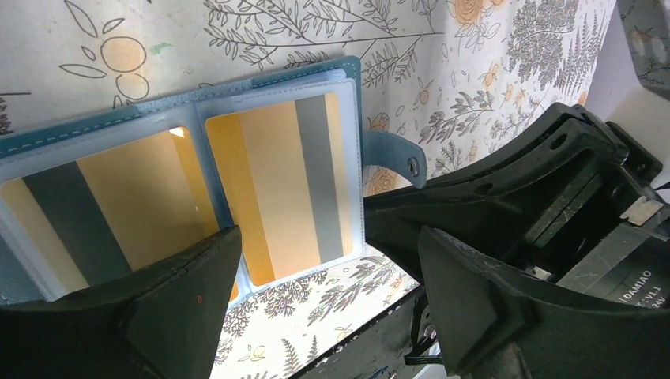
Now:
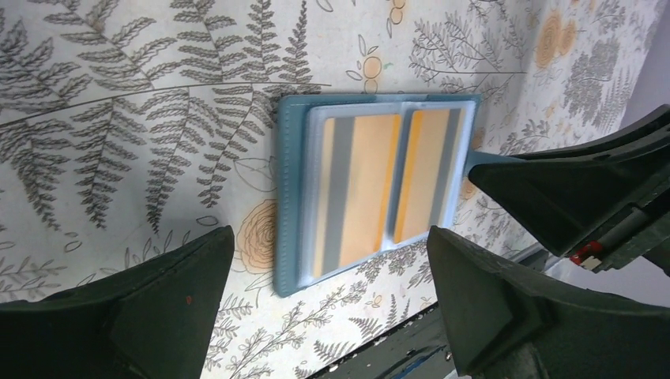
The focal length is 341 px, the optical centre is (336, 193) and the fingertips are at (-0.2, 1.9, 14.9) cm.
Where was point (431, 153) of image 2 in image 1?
[282, 168]
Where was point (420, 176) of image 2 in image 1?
[272, 201]
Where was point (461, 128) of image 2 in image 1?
[335, 120]
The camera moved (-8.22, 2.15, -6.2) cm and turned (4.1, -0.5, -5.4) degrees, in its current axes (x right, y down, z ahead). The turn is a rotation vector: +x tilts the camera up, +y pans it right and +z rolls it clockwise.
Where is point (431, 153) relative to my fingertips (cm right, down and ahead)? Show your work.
Match in image 1: (282, 168)
Lens distortion: small
Without the rotation = (282, 168) rotated by (-4.1, 0.5, 5.4) degrees = (287, 188)
Parallax in x = 287 - 431 = -144 px
Pixels from centre = 287 - 336 = -49 px
Depth = (focal length * move right - pixels from centre * move ahead) / parallax = (341 * (-8.22) - (-49) * (-6.2)) / (-144) = (-2803.02 - 303.8) / (-144) = -3106.82 / (-144) = 21.6 cm
Right of the camera = (x - centre x) * depth / focal length = (431 - 336) * 21.6 / 341 = 6.0 cm
Down from the camera = (y - centre y) * depth / focal length = (153 - 193) * 21.6 / 341 = -2.5 cm
Offset = (right, down, depth) - fingertips = (6.0, -2.5, 21.6) - (-0.2, 1.9, 14.9) = (6.2, -4.4, 6.7) cm
Between the fingers? no
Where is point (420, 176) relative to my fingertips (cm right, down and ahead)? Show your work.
Match in image 1: (272, 201)
Lens distortion: small
Without the rotation = (272, 201) rotated by (-4.1, 0.5, 5.4) degrees = (273, 219)
Parallax in x = 273 - 420 = -147 px
Pixels from centre = 273 - 336 = -63 px
Depth = (focal length * move right - pixels from centre * move ahead) / parallax = (341 * (-8.22) - (-63) * (-6.2)) / (-147) = (-2803.02 - 390.6) / (-147) = -3193.62 / (-147) = 21.7 cm
Right of the camera = (x - centre x) * depth / focal length = (420 - 336) * 21.7 / 341 = 5.3 cm
Down from the camera = (y - centre y) * depth / focal length = (176 - 193) * 21.7 / 341 = -1.1 cm
Offset = (right, down, depth) - fingertips = (5.3, -1.1, 21.7) - (-0.2, 1.9, 14.9) = (5.5, -3.0, 6.8) cm
Between the fingers? no
